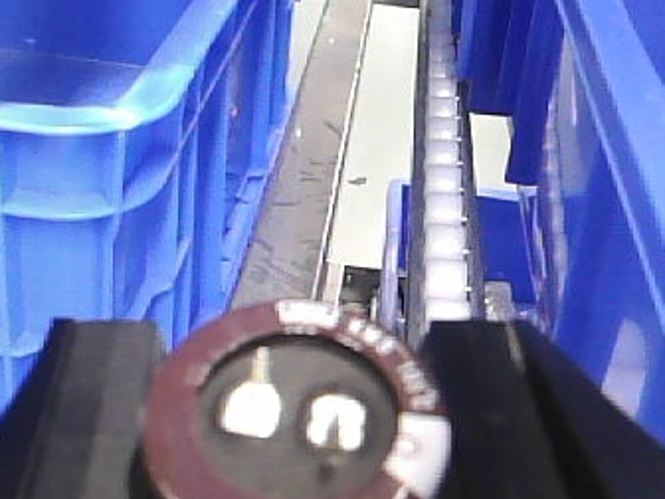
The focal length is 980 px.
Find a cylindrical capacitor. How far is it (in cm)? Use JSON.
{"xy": [297, 444], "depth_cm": 8.6}
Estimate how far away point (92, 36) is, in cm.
68.5
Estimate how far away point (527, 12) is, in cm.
59.2
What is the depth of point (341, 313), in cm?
10.1
